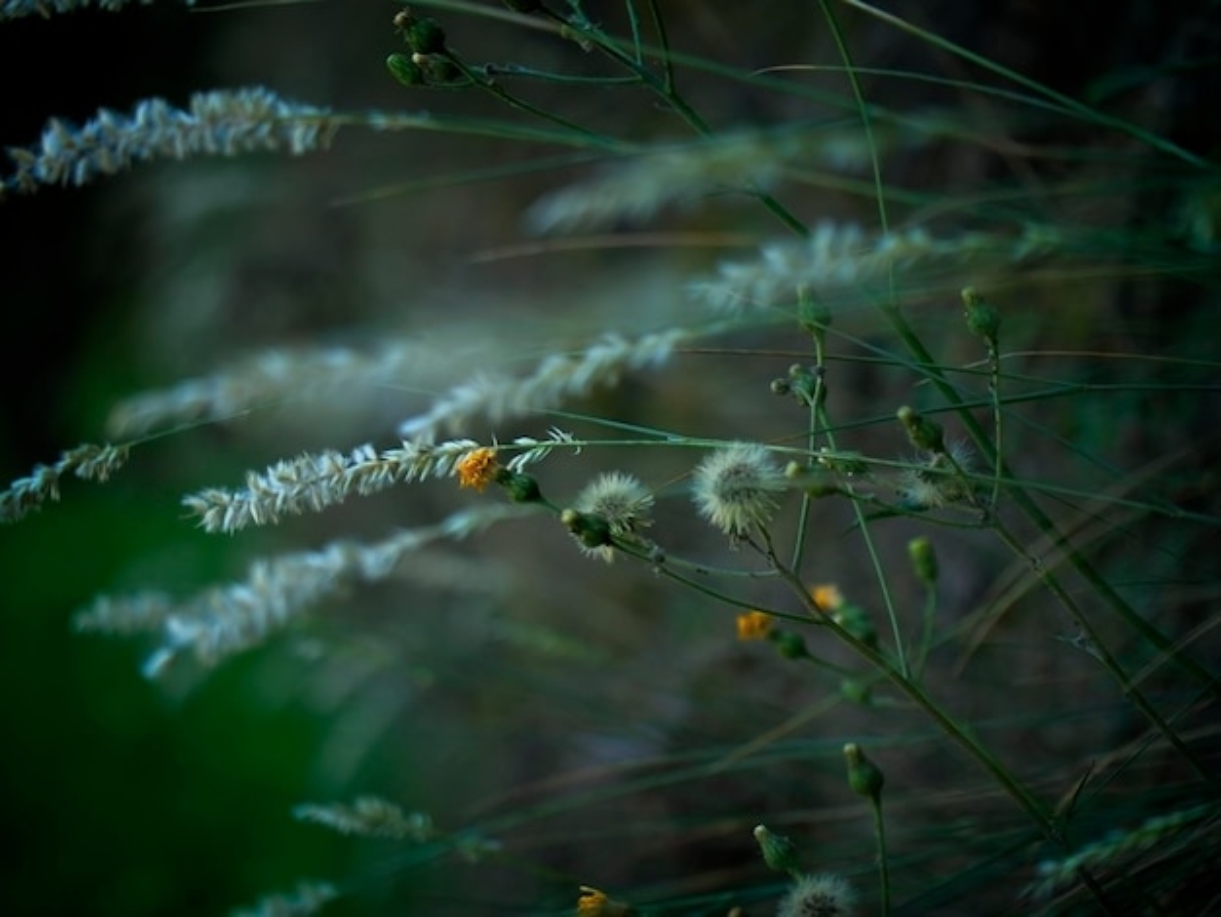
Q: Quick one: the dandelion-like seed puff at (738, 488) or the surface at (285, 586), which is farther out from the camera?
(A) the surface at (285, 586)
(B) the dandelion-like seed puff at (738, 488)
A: A
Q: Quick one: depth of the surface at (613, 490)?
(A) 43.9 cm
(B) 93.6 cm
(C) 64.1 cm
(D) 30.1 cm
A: D
